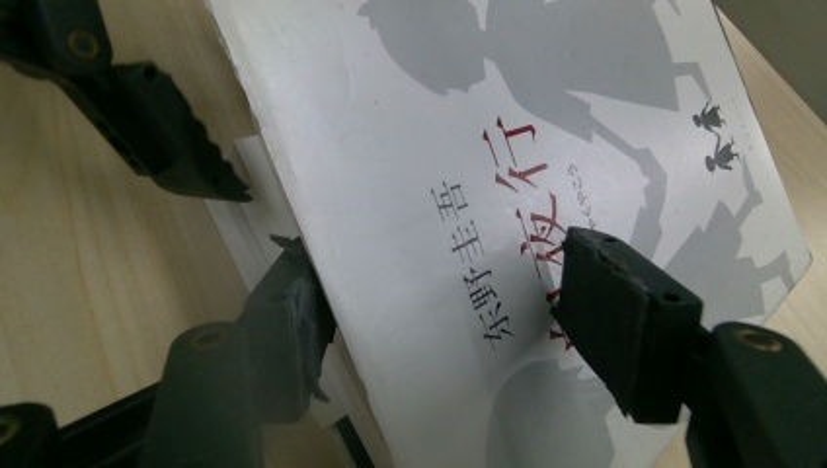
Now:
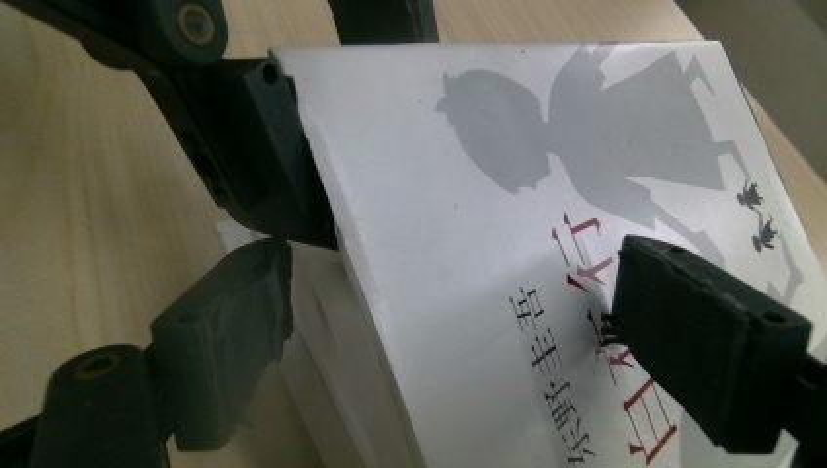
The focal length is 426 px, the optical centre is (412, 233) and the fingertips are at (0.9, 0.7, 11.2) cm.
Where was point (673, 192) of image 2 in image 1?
[617, 108]
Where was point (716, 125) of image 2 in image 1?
[678, 46]
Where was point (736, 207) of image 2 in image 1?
[690, 128]
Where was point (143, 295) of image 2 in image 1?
[141, 260]
